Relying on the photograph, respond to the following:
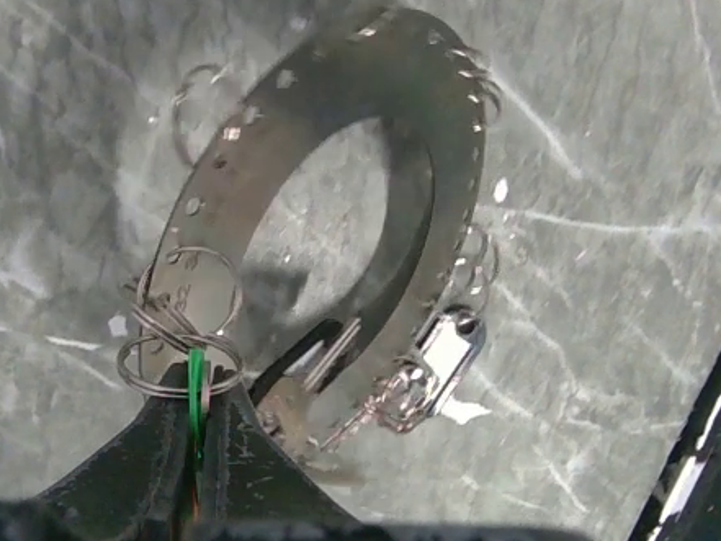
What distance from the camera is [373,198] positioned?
24.6 centimetres

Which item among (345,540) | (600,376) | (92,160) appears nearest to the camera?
(345,540)

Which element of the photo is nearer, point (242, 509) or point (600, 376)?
point (242, 509)

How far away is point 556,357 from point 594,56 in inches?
4.51

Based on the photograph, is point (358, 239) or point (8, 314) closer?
point (8, 314)

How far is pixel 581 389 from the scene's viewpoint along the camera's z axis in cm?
30.9

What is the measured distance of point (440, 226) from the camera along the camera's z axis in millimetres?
245

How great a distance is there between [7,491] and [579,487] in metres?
0.240

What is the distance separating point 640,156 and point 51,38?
21.3cm

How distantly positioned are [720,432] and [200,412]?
0.307 metres

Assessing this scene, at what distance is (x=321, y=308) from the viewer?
9.85 inches

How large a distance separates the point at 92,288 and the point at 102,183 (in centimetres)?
3.4

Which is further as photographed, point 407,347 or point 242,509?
point 407,347

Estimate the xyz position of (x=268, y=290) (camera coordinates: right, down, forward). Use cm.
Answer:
(-3.2, 0.7, 24.1)

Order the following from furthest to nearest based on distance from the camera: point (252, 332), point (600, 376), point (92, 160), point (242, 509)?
point (600, 376), point (252, 332), point (92, 160), point (242, 509)

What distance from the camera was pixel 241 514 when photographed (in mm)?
73

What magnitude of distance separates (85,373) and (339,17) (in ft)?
0.462

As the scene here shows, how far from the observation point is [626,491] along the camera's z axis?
339mm

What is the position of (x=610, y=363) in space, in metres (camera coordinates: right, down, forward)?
(0.101, 0.039, 0.311)

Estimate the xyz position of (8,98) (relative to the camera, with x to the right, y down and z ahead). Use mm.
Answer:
(-101, -50, 191)

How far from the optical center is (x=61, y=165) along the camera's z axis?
20.2 centimetres

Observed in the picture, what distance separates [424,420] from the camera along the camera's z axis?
283 millimetres

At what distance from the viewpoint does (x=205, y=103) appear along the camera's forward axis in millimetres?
215
